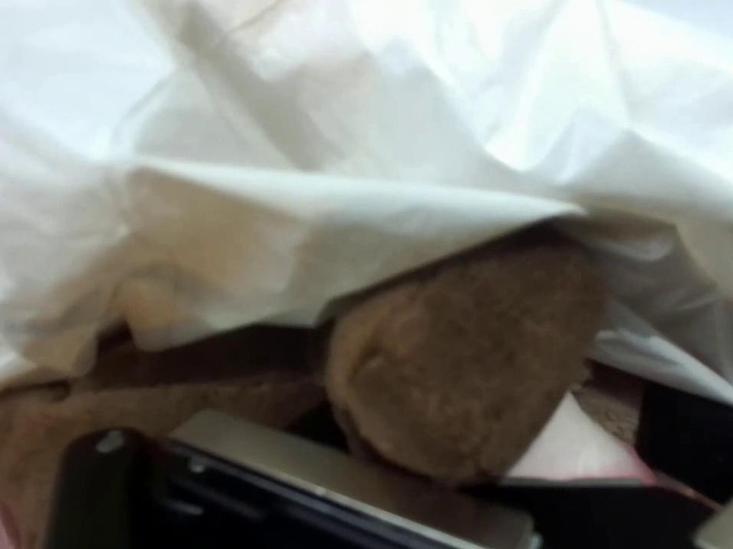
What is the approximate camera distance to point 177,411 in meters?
0.113

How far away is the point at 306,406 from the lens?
11.3 centimetres

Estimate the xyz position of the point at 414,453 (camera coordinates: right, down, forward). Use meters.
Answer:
(0.007, 0.028, 0.086)

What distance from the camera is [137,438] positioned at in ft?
0.331

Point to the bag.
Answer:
(371, 190)

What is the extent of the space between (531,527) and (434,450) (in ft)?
0.061

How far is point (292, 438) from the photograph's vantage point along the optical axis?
0.101m

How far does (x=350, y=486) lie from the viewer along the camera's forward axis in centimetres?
8.7

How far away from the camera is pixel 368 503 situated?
0.273 feet

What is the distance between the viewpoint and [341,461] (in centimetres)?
9.1

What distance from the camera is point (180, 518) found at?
84 mm

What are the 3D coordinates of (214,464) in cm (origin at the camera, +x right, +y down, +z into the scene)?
(-2.6, 3.2, 9.5)

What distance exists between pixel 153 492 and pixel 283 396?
3.1 centimetres

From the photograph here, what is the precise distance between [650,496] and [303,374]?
6.7 cm

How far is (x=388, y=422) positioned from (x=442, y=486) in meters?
0.012
